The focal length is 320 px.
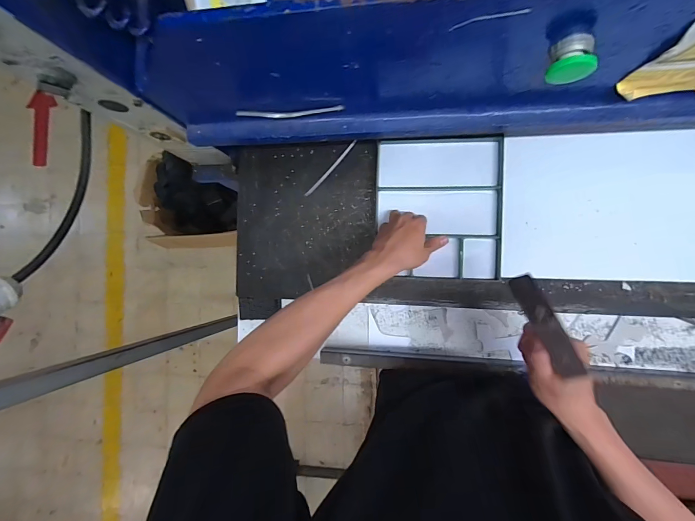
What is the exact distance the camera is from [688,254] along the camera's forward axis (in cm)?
131.4

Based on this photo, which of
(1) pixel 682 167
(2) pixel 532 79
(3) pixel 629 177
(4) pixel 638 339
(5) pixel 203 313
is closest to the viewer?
(2) pixel 532 79

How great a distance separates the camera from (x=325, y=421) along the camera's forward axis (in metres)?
1.556

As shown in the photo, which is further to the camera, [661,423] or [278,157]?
[661,423]

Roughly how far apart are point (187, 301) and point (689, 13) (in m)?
1.890

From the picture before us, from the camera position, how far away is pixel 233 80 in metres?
0.364

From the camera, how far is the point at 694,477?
126.2 cm

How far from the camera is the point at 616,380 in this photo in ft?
1.655

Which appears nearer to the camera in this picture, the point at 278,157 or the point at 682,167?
the point at 278,157

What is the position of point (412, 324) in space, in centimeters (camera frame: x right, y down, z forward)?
(11.9, 11.9, 58.5)

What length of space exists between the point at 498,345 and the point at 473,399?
0.217 metres

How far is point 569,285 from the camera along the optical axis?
51.9cm

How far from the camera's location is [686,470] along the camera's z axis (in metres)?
1.274

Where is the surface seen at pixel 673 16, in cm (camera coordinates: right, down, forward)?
(26.2, -19.6, 25.7)

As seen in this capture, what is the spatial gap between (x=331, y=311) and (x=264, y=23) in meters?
0.306

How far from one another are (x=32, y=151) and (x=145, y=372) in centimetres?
149.8

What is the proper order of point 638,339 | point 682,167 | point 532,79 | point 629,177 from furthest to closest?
1. point 629,177
2. point 682,167
3. point 638,339
4. point 532,79

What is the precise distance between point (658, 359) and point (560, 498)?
17.60 inches

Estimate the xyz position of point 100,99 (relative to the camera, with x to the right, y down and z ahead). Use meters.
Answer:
(-0.324, -0.210, 0.417)

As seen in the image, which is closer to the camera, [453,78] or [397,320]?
[453,78]

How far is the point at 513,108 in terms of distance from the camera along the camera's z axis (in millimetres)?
405

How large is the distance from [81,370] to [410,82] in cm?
63.3

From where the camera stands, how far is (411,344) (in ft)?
1.916
